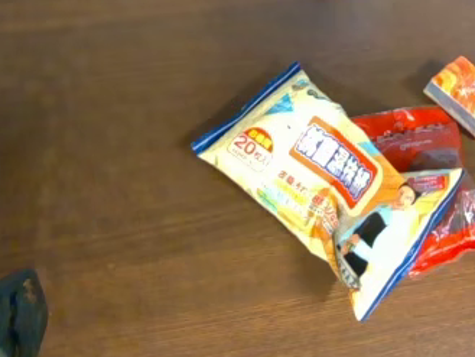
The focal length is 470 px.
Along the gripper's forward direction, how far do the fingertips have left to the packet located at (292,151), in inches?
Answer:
11.1
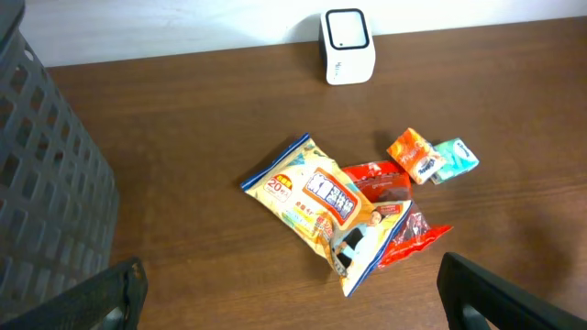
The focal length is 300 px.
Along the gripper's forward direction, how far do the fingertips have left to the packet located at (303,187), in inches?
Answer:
11.2
